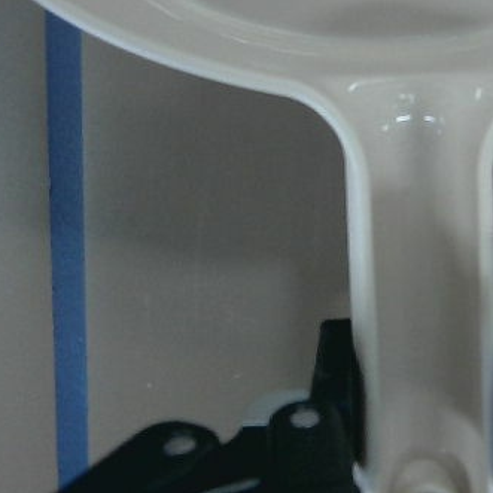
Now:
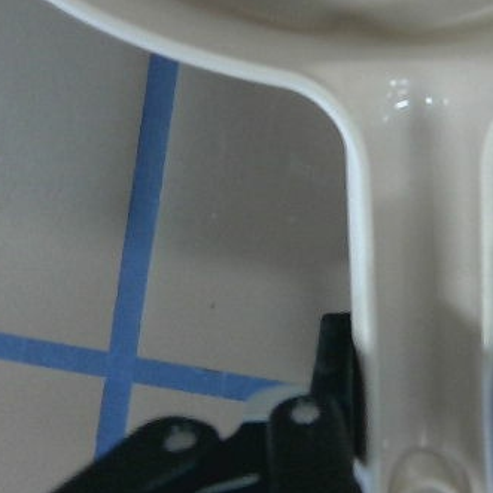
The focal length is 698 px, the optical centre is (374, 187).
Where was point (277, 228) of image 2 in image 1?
[227, 299]
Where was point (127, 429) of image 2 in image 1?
out of view
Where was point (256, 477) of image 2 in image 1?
on the gripper
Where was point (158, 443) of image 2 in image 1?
on the gripper
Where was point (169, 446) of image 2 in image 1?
on the gripper
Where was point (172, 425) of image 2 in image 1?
on the gripper
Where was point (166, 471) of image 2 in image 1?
on the gripper
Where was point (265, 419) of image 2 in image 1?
on the gripper
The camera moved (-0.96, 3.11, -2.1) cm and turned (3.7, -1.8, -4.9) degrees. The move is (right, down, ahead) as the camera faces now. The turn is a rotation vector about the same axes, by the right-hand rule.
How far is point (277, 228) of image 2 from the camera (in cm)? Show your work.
Same point in image 1: (227, 299)
Lens distortion: small
Corrected for the turn = (227, 299) rotated by (-3.7, 1.8, 4.9) degrees = (237, 333)
Disparity in y = 333 - 228 = 105 px
Pixels from centre = 333 - 187 = 146 px
Depth = (focal length * move down - pixels from centre * move ahead) / disparity = (698 * 3.11 - 146 * (-2.1)) / 105 = (2170.78 - (-306.6)) / 105 = 2477.38 / 105 = 23.6 cm
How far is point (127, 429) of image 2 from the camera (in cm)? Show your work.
Same point in image 1: out of view, so can't triangulate
Estimated depth: about 24.5 cm
